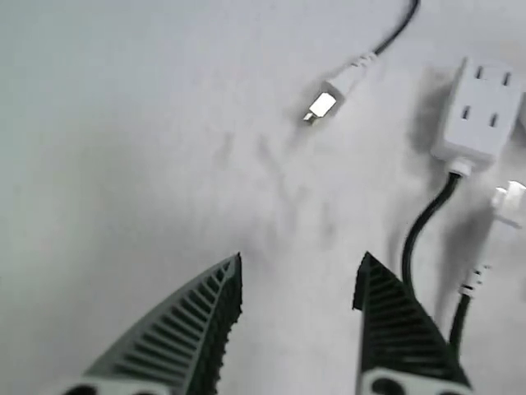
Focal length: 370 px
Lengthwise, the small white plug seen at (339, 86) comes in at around 0.042 m.
